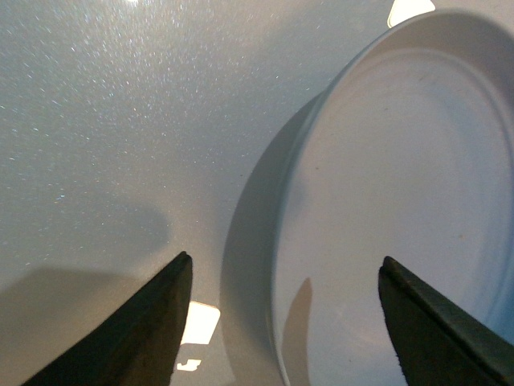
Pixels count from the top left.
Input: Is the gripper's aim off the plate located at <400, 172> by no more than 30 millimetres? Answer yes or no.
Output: No.
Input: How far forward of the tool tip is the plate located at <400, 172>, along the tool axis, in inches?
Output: Around 2.3 inches.
